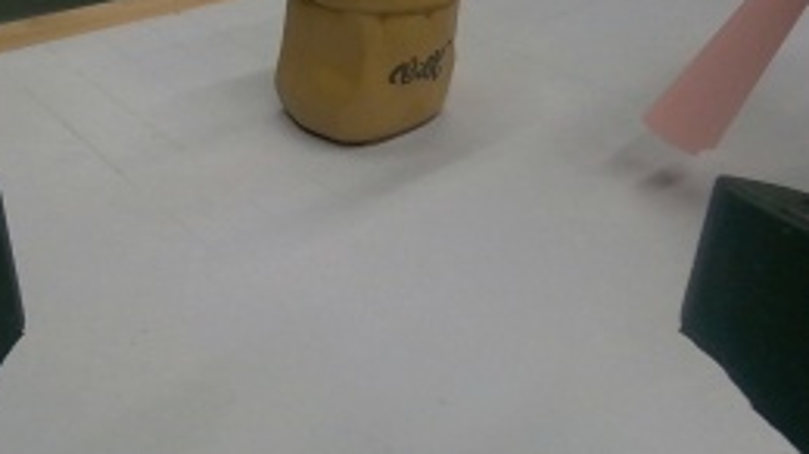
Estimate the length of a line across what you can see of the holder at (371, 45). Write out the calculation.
Real size ≈ 7.4 cm
Opposite edges: (285, 25), (452, 44)
Apparent size = √((452 − 285)² + (44 − 25)²) = 168 px
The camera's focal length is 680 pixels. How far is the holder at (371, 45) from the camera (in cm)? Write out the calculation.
Distance from the camera = focal length × real size / apparent size = 680 × 7.4 / 168 = 30.0 cm
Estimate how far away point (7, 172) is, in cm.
27.9
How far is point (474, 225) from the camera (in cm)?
26.0
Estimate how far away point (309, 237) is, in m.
0.25
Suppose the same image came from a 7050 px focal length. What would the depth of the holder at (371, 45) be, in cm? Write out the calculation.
Distance from the camera = focal length × real size / apparent size = 7050 × 7.4 / 168 = 310.5 cm
